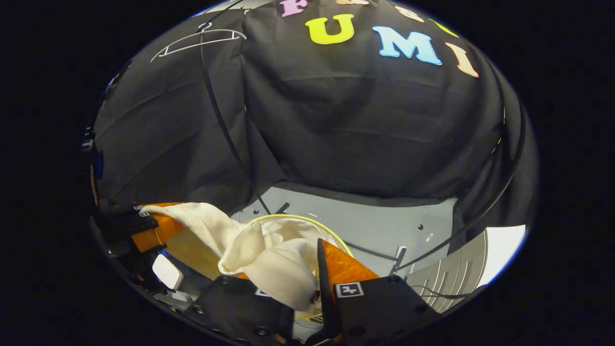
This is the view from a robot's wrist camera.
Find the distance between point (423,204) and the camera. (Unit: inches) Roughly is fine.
The depth is 32 inches.
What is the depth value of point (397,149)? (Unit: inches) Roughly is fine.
Close to 30 inches.
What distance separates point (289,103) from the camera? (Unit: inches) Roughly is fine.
32 inches.
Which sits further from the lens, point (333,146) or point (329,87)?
Point (333,146) is more distant.
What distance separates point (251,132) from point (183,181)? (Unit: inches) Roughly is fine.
22 inches or so.
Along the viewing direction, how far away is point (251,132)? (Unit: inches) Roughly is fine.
Depth: 37 inches.
